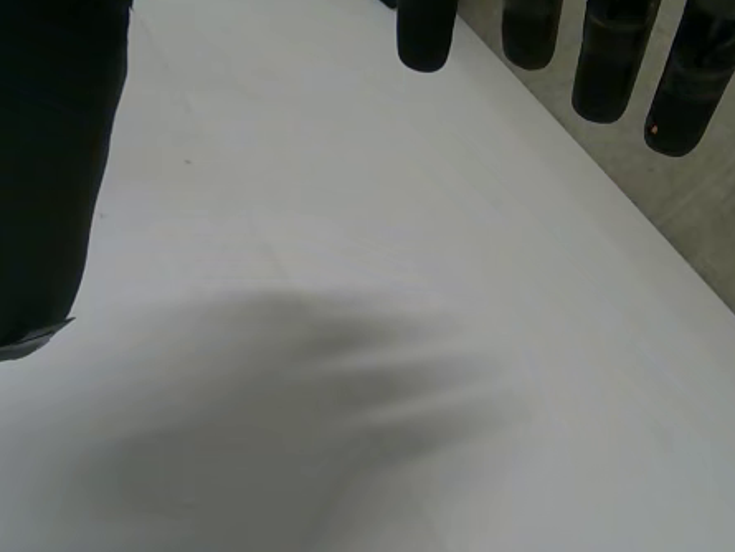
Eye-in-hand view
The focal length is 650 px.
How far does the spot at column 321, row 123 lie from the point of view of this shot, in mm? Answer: 379 mm.
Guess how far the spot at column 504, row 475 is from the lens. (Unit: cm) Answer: 25.3 cm.
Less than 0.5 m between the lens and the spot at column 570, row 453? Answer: Yep.
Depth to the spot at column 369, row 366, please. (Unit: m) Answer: 0.253 m.
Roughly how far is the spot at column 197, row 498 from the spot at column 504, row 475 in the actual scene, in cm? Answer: 12.8 cm.
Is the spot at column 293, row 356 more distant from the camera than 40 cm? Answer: Nope.
